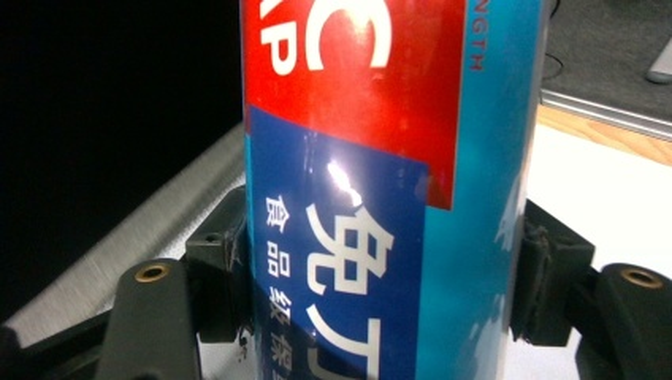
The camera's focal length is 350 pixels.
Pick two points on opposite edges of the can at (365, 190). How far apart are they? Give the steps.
Physical size ~ 4.8 cm
Endpoints: (248, 190), (522, 190)
Apparent size = 522 - 248 = 274 px
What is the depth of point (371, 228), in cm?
5.3
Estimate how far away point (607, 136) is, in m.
0.366
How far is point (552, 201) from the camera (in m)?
0.337
